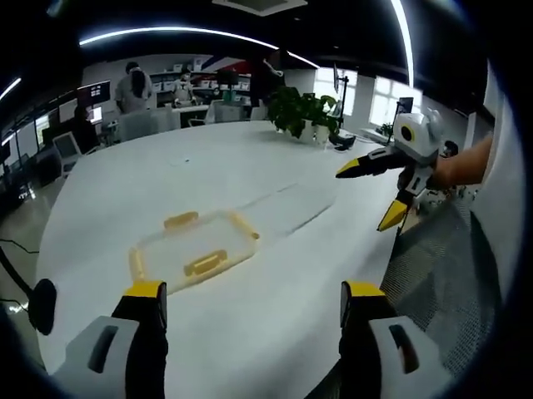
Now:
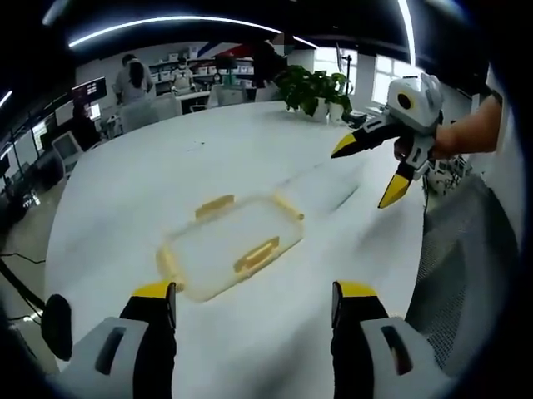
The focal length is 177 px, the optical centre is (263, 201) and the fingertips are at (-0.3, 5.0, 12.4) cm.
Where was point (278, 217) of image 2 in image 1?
[234, 235]
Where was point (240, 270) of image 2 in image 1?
[190, 275]
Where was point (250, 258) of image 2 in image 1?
[197, 265]
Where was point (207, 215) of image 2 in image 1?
[174, 227]
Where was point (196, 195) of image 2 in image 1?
[174, 206]
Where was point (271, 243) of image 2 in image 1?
[218, 255]
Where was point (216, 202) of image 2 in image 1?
[181, 217]
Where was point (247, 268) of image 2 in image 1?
[196, 274]
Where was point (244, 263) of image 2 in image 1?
[193, 269]
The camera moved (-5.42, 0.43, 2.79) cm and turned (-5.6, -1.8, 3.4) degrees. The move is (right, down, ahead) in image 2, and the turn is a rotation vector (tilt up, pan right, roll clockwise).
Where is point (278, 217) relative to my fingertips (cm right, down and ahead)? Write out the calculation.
Same point in image 1: (234, 235)
Lens distortion: small
With the camera's turn undone = (234, 235) rotated by (5.6, 1.8, -3.4) degrees = (242, 219)
Parallax in x = 242 − 278 = -36 px
Pixels from centre = 242 − 263 = -21 px
Depth = (focal length × move right − pixels from centre × move ahead) / parallax = (177 × (-5.42) − (-21) × 2.79) / (-36) = (-959.34 − (-58.59)) / (-36) = -900.75 / (-36) = 25.0 cm
Right of the camera = (x − centre x) × depth / focal length = (278 − 263) × 25.0 / 177 = 2.1 cm
Down from the camera = (y − centre y) × depth / focal length = (217 − 201) × 25.0 / 177 = 2.3 cm
Offset = (right, down, depth) − fingertips = (2.1, 2.3, 25.0) − (-0.3, 5.0, 12.4) = (2.4, -2.7, 12.6) cm
Would closing now pinch that exact spot? no
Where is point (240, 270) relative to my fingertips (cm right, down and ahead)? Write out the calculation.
Same point in image 1: (190, 275)
Lens distortion: too large to triangulate
Depth by eye ≈ 17.3 cm
Right of the camera ≈ -2.4 cm
Down from the camera ≈ 7.1 cm
Offset = (right, down, depth) − fingertips = (-2.4, 7.1, 17.3) − (-0.3, 5.0, 12.4) = (-2.1, 2.1, 4.9) cm
Would closing now pinch that exact spot? no
